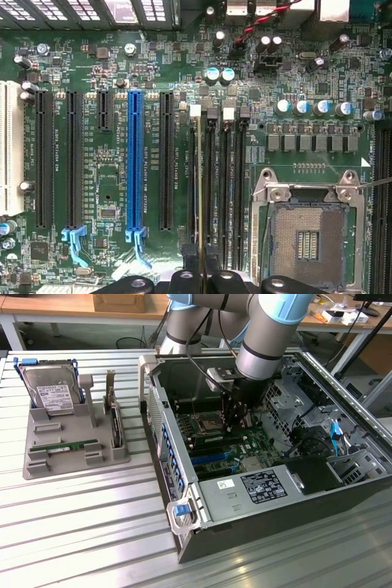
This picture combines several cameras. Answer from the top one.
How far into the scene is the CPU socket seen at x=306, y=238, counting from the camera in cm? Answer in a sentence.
From the viewpoint of this photo, the CPU socket seen at x=306, y=238 is 19.8 cm away.
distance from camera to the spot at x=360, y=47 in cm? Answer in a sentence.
In this image, the depth of the spot at x=360, y=47 is roughly 20.4 cm.
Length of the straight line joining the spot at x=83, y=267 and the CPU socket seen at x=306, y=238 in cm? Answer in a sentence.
Taking depth into account, the spot at x=83, y=267 and the CPU socket seen at x=306, y=238 are 15.4 cm apart.
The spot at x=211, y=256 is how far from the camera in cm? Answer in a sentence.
From where the picture was taken, the spot at x=211, y=256 is about 13.5 cm away.
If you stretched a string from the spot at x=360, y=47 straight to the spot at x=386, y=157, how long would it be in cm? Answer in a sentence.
The spot at x=360, y=47 and the spot at x=386, y=157 are 7.6 cm apart.
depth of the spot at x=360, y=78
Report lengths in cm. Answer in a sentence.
The depth at the spot at x=360, y=78 is 20.3 cm.
